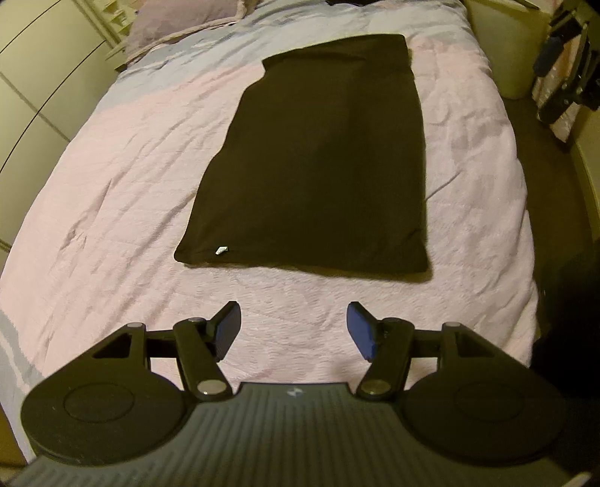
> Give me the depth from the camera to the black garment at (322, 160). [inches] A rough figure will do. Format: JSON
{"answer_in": 14}
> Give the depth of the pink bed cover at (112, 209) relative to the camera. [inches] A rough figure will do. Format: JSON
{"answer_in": 19}
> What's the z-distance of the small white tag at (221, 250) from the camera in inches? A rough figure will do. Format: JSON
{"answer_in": 13}
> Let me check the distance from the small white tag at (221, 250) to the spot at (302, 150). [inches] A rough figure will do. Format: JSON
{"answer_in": 7}
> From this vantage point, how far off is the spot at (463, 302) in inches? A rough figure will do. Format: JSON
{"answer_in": 9}
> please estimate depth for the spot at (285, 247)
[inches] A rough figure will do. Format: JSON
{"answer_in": 12}
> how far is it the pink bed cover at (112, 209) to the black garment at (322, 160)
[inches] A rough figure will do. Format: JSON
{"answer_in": 17}
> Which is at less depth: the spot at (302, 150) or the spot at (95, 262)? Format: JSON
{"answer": "spot at (302, 150)"}
